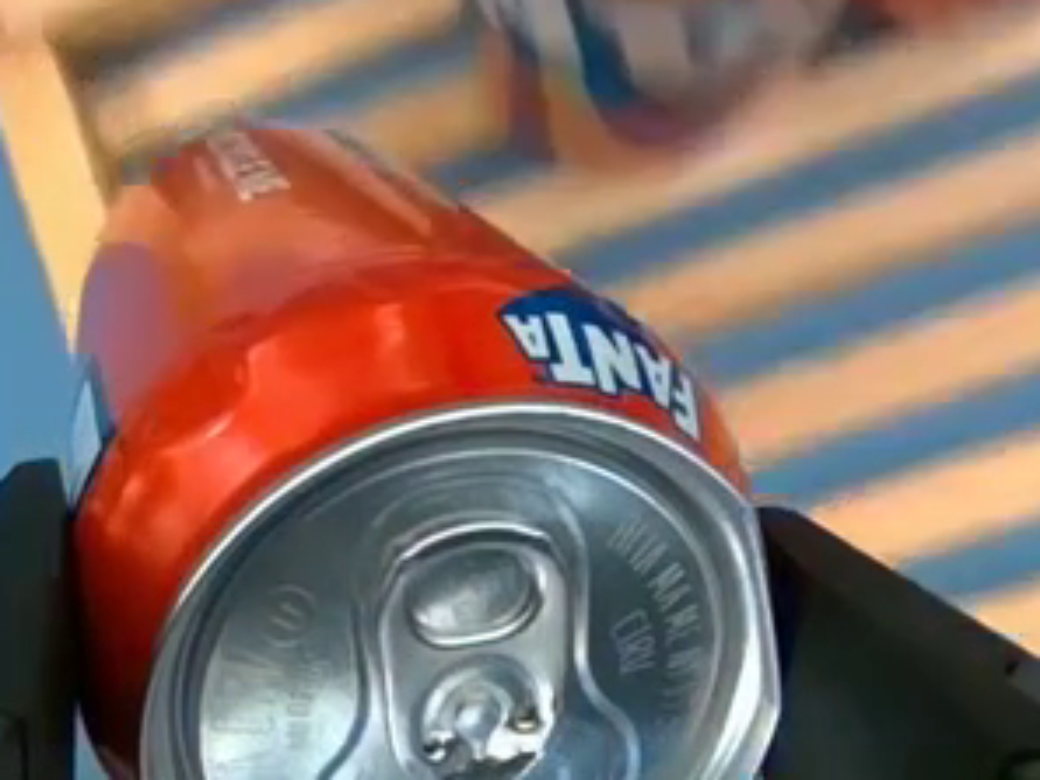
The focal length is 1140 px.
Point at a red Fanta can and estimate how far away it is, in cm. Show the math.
Position in the image: (428, 631)
Opposite edges: (79, 568), (754, 532)
Size in pixels = √((754 − 79)² + (568 − 532)²) = 676 px
True size ≈ 5.2 cm
Depth = focal length × true size / size in pixels = 1140 × 5.2 / 676 = 8.8 cm
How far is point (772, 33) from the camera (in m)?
0.150
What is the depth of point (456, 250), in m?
0.096
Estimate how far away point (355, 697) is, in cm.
8.6
